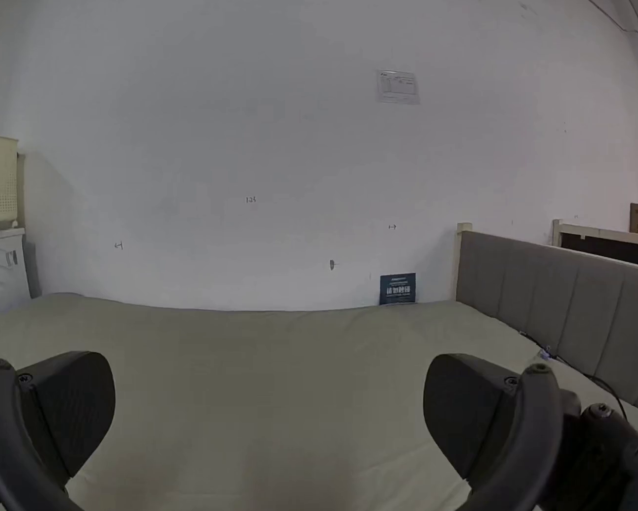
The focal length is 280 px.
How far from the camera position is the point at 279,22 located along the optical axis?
3.151 feet

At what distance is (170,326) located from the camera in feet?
2.98

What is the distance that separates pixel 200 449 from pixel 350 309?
0.84 m

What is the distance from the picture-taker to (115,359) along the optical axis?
626 millimetres

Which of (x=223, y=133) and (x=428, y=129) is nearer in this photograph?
(x=223, y=133)

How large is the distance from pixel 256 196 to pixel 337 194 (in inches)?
13.32

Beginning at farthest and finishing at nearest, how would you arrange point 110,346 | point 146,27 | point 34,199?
1. point 34,199
2. point 146,27
3. point 110,346

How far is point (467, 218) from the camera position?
49.23 inches

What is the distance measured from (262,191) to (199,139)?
0.35 metres

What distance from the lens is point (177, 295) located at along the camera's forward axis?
1127mm

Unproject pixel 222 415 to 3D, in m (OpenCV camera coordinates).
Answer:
(-0.189, 0.349, 0.515)

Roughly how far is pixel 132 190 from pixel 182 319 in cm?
61.4

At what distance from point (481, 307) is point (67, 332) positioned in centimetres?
153.1

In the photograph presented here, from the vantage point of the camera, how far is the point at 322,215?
1.16 meters

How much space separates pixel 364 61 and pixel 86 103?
4.515ft

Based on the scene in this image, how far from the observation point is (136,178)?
3.307 ft

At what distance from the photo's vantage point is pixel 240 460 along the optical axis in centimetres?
40.5

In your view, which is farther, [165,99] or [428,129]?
[428,129]

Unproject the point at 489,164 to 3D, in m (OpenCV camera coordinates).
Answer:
(0.891, -0.426, 1.222)

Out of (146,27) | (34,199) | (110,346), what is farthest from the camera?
(34,199)

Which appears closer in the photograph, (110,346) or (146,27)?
(110,346)

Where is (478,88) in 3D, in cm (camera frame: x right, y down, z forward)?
(88.0, -81.8, 114.6)

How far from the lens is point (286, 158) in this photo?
3.583 ft
